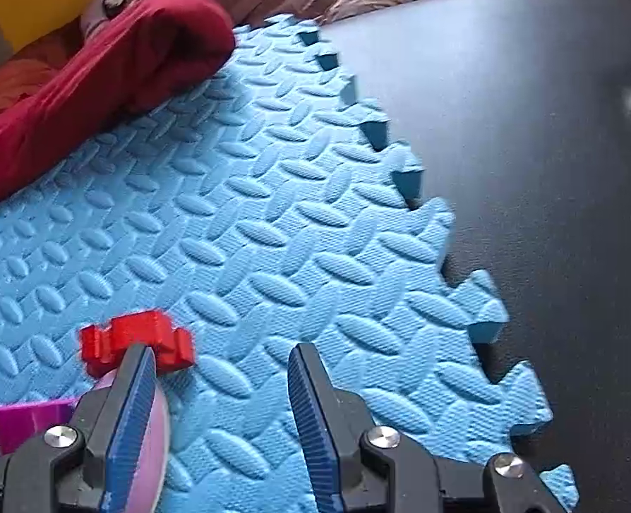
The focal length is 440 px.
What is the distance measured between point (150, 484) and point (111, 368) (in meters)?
0.05

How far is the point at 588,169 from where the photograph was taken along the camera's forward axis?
0.715 ft

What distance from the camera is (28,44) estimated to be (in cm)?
68.2

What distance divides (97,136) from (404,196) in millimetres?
237

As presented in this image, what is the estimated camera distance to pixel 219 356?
7.19 inches

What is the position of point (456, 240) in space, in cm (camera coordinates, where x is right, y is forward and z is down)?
(6.8, 20.2, -0.7)

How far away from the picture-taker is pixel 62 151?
28.2cm

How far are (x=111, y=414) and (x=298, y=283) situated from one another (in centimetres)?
12.6

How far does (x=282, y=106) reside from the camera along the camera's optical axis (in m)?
0.28

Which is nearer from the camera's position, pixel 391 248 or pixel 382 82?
pixel 391 248

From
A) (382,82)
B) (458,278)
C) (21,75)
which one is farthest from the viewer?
(21,75)

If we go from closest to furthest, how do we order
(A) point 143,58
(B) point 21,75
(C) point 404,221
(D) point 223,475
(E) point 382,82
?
(D) point 223,475 → (C) point 404,221 → (A) point 143,58 → (E) point 382,82 → (B) point 21,75

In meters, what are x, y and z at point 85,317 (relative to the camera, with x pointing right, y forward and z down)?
(-0.120, 0.203, 0.034)

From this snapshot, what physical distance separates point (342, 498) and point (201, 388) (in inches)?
4.55

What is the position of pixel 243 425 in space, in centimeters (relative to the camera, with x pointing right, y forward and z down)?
(-2.6, 16.3, 6.8)

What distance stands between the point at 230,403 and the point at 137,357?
0.08 meters

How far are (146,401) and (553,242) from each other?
0.19 meters

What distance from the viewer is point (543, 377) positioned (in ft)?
0.52

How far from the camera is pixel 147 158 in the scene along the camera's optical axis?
0.885ft

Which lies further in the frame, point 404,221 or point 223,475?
point 404,221

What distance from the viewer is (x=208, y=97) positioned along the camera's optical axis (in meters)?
0.30

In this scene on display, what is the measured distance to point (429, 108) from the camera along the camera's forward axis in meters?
0.26

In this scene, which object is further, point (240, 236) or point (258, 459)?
point (240, 236)
